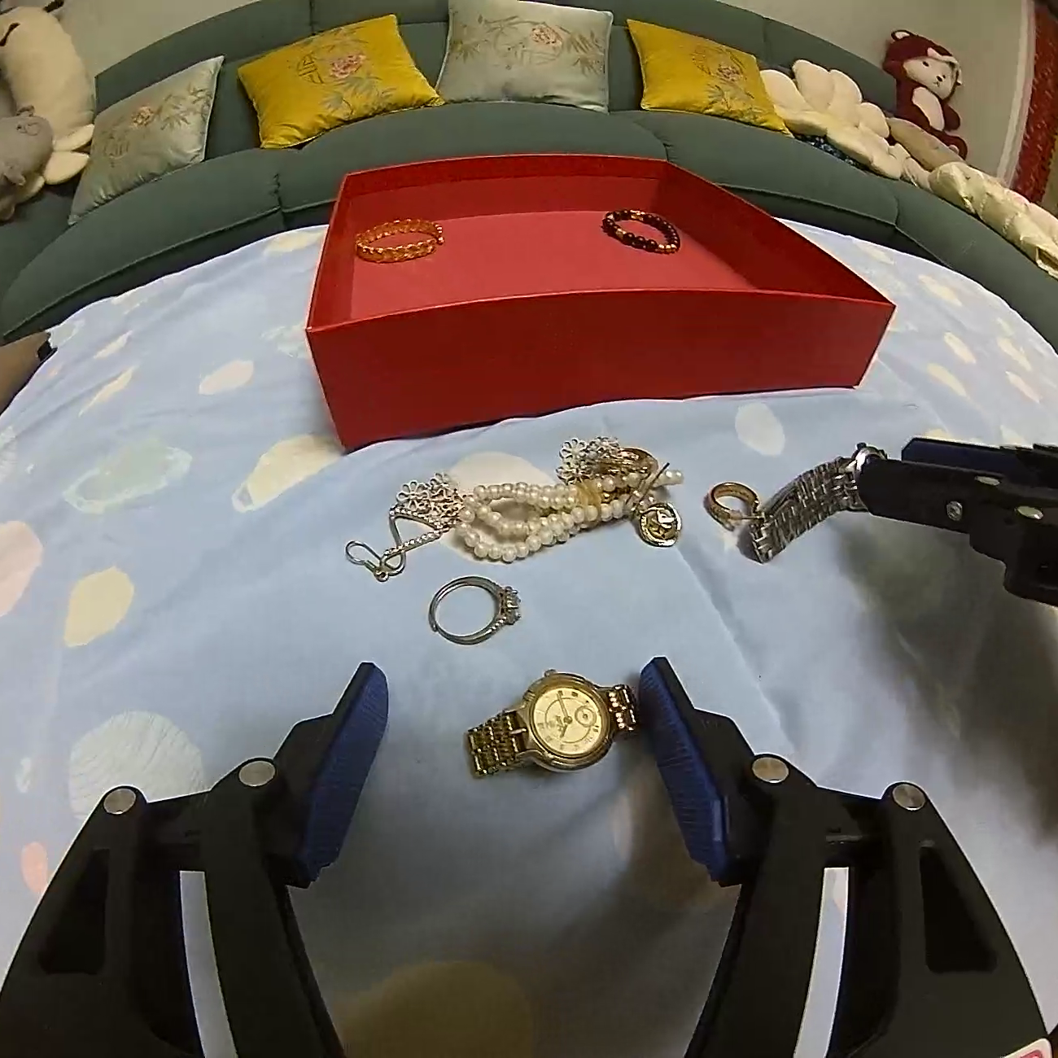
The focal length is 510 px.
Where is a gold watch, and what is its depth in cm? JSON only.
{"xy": [565, 721], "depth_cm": 10.4}
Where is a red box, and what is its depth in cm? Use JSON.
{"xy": [534, 313], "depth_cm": 14.0}
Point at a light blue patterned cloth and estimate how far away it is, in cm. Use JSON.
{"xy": [131, 592], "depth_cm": 13.3}
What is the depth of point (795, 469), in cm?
16.4
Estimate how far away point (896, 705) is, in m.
0.113
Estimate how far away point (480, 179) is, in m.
0.284
